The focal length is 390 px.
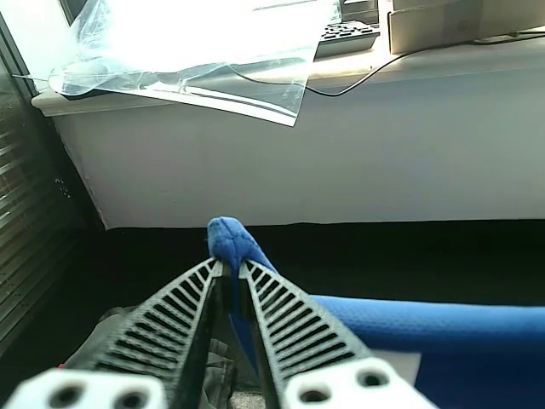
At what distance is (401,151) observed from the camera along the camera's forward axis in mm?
564

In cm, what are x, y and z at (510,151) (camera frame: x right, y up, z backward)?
(33.5, 6.5, -52.7)

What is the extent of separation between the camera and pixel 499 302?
1.627 feet

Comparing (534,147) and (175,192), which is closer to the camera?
(534,147)

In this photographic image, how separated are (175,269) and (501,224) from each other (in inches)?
21.05

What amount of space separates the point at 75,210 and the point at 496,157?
2.427 feet

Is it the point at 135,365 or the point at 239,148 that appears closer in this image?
the point at 135,365

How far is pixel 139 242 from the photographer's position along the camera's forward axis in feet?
2.43

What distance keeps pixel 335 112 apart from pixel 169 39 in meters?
0.29

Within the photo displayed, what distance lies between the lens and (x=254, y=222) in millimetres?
705

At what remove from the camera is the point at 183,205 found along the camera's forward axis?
2.371ft

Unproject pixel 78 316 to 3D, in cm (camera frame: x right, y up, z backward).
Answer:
(-28.3, -18.0, -59.6)

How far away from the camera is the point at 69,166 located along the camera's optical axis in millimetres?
732

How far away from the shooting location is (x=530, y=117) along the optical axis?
49.8cm

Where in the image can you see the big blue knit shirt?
[228,241]

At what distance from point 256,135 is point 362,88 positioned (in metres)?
0.17

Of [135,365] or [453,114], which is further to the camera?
[453,114]

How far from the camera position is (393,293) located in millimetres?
537
